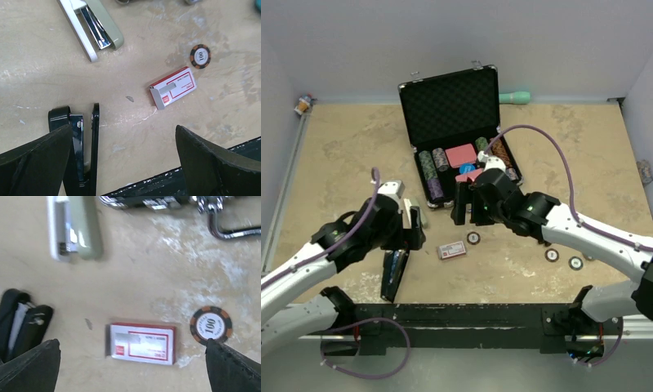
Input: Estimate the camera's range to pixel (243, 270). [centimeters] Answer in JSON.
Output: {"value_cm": 26.0}
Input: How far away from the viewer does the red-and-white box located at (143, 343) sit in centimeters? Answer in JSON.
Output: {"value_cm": 28.7}
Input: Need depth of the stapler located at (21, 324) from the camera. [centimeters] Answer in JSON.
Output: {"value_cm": 33.2}
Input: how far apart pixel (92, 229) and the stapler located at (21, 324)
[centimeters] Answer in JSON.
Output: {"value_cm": 14.0}
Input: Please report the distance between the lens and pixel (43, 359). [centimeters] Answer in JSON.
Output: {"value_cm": 12.2}
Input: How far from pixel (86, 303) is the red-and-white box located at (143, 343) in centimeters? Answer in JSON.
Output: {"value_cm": 8.6}
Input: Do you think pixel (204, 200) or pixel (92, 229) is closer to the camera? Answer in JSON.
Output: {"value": "pixel (204, 200)"}
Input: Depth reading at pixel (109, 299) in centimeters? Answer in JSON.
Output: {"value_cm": 31.6}
